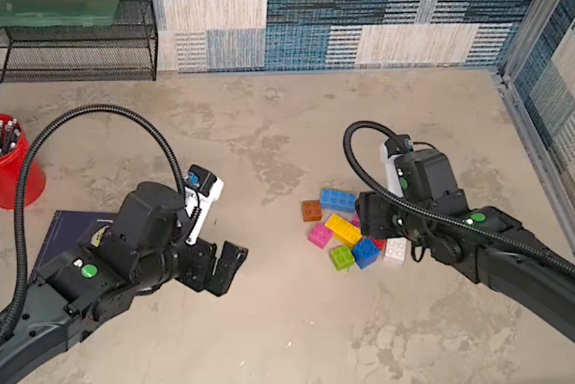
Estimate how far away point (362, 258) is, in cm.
92.6
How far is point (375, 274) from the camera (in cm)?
94.4
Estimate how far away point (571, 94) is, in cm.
106.6
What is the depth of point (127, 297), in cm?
56.9
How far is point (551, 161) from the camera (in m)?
1.131
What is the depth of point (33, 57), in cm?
121.0
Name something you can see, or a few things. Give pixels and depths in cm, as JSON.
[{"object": "black wire shelf rack", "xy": [104, 24], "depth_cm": 96.2}]
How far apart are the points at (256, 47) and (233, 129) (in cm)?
20.8
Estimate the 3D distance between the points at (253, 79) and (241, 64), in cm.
4.6
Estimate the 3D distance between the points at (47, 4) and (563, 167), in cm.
105.6
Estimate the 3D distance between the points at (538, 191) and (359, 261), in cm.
39.7
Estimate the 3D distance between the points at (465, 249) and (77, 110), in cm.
46.2
